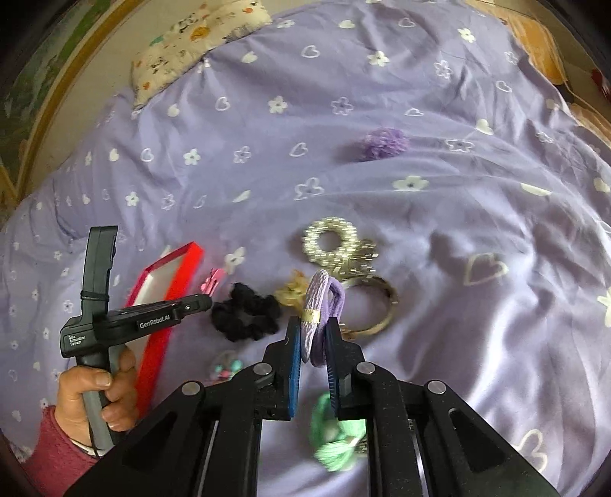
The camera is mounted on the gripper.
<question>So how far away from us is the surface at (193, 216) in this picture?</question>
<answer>Roughly 0.463 m from the viewpoint.</answer>
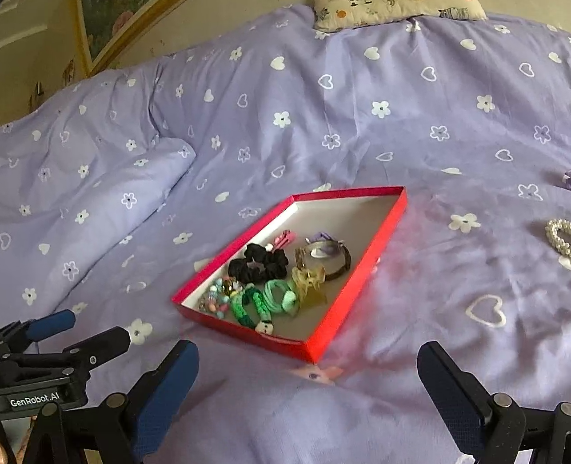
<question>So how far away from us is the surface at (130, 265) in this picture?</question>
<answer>Roughly 0.493 m from the viewpoint.</answer>
